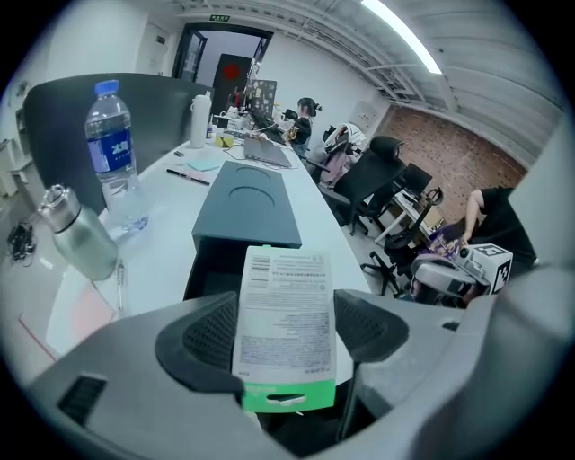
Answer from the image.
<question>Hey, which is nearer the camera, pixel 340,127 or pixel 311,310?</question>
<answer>Pixel 311,310 is nearer.</answer>
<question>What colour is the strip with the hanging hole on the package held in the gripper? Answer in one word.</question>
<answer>Green</answer>
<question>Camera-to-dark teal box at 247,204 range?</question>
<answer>Somewhere near 21.4 centimeters.</answer>
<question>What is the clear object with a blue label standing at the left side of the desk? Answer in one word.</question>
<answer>Bottle</answer>
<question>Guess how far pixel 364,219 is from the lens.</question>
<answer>237.6 centimeters, roughly.</answer>
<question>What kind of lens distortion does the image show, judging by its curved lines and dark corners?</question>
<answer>Wide-angle fisheye distortion</answer>
